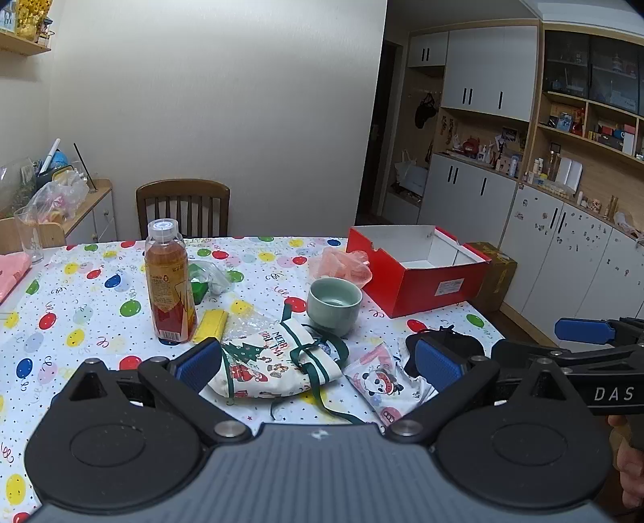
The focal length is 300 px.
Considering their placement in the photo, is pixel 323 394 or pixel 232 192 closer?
pixel 323 394

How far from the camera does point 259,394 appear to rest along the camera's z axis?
0.341 meters

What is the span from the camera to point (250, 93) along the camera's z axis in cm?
118.8

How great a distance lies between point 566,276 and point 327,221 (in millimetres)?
1628

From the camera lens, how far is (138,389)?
0.080m

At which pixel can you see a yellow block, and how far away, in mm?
(209,326), 451 mm

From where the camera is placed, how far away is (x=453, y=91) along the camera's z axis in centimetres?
220.3

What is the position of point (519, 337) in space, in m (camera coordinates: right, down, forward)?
(1.420, 0.492, 1.745)

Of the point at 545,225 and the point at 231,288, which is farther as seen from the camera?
the point at 545,225

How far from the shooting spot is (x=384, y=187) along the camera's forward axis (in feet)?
11.115

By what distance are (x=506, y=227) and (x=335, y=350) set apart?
2.081m

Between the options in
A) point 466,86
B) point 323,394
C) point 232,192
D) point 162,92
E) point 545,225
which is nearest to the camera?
point 323,394

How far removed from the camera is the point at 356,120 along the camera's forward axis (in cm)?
143.0

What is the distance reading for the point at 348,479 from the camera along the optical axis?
4.5cm

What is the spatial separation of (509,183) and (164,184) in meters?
2.252

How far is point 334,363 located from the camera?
40.8cm

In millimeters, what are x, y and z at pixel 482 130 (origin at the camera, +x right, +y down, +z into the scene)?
(1565, -1311, 2352)

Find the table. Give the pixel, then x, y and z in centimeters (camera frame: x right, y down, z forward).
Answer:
(81, 297), at (-48.1, 6.0, 46.8)

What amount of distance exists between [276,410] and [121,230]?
4.340ft

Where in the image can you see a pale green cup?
(333,302)

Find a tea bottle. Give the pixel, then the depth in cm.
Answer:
[167, 281], 37.9 cm
